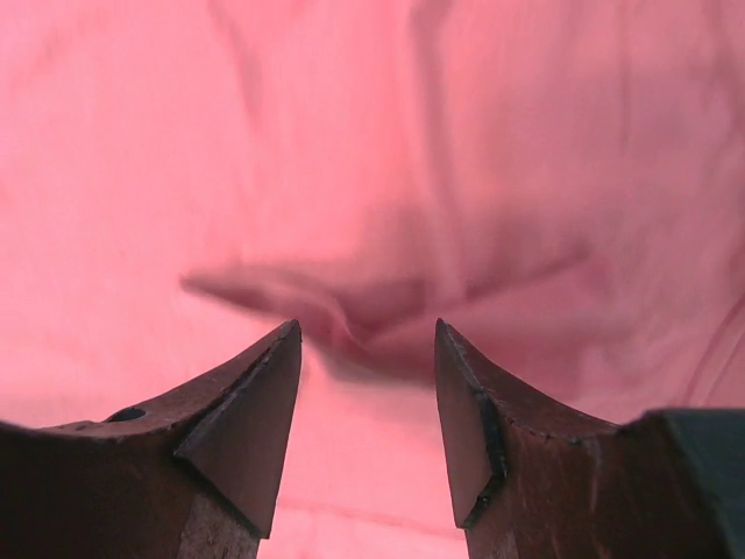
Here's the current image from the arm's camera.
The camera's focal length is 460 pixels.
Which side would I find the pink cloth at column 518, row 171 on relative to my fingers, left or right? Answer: right
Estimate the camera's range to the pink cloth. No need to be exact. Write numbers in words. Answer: one hundred sixty-nine millimetres
